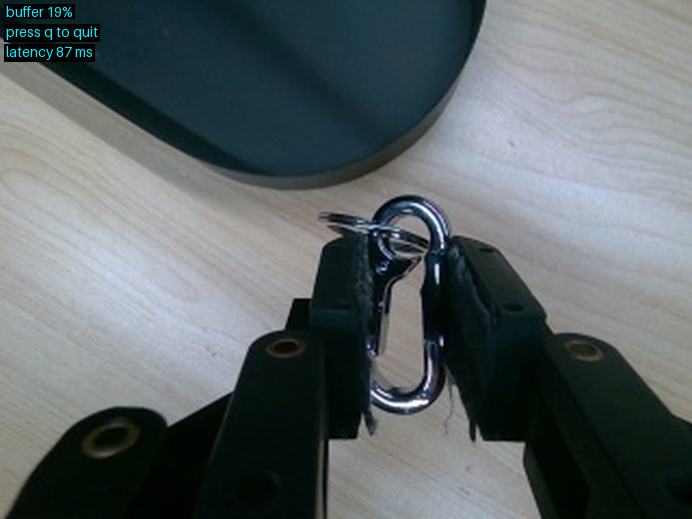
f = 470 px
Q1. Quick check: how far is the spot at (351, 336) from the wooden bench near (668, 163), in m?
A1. 0.182 m

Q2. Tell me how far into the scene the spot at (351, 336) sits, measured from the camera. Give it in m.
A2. 0.078 m

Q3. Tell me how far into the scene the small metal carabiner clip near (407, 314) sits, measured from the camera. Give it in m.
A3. 0.195 m

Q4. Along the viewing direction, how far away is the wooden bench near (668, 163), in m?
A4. 0.189 m

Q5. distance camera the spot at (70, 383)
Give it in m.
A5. 0.207 m

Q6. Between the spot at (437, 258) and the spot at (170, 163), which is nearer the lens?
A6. the spot at (437, 258)

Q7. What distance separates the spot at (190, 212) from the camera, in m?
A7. 0.205 m

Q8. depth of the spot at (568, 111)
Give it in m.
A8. 0.193 m

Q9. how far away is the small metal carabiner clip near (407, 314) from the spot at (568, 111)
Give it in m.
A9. 0.109 m

